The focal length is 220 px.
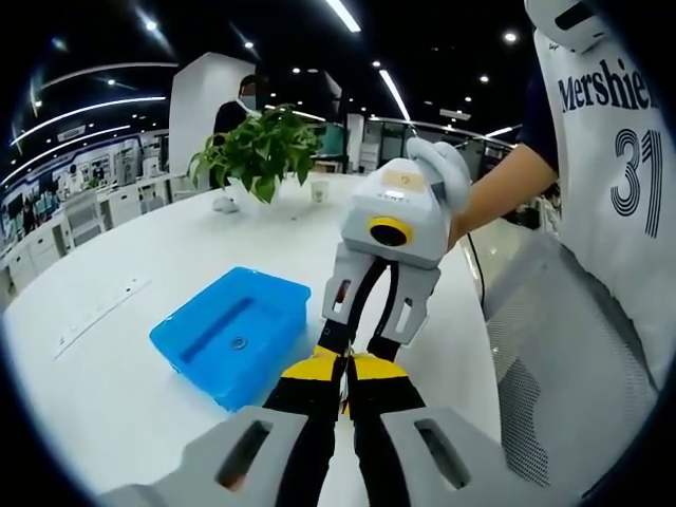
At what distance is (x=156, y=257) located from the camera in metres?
0.387

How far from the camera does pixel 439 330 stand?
27.6 cm

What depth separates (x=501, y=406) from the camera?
0.184 meters

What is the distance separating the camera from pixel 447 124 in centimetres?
471.3

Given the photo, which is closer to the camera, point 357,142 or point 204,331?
point 204,331

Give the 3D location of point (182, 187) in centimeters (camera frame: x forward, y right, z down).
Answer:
(236.7, -218.8, -92.9)

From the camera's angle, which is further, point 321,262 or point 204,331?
point 321,262

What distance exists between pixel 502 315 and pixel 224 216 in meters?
0.779

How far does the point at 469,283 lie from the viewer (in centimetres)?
38.3

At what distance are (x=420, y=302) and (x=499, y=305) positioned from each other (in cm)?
25.8

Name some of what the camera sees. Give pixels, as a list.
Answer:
- shirt [613, 158]

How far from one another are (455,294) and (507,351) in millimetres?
142

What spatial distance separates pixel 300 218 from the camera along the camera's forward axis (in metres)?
0.659

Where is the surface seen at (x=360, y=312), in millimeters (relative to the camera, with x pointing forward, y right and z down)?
(171, 14, 44)

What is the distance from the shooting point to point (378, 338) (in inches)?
5.91

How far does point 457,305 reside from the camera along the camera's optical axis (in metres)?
0.323

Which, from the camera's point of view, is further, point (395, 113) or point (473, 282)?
point (395, 113)

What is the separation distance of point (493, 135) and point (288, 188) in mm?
6052
